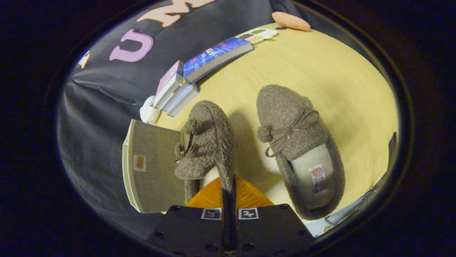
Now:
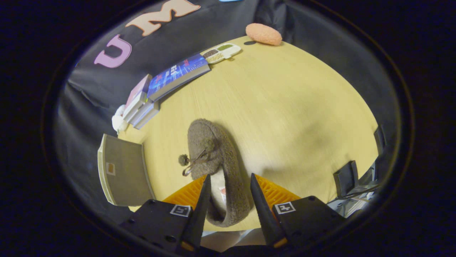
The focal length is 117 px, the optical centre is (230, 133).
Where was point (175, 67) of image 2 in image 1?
[211, 49]
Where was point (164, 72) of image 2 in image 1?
[199, 55]
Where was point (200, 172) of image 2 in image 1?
[294, 145]
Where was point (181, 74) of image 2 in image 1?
[223, 52]
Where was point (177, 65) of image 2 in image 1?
[213, 48]
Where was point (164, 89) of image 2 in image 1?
[205, 67]
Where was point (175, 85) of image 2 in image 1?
[217, 63]
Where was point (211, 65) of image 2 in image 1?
[253, 45]
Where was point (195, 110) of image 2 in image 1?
[250, 84]
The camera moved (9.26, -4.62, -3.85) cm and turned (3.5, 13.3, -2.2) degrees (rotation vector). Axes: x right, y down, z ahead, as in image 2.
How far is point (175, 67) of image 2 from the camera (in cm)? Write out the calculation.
Same point in image 1: (211, 49)
Lens distortion: too large to triangulate
Estimated depth ≈ 39.6 cm
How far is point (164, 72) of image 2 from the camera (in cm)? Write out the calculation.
Same point in image 1: (199, 55)
Lens distortion: too large to triangulate
Estimated depth ≈ 40.0 cm
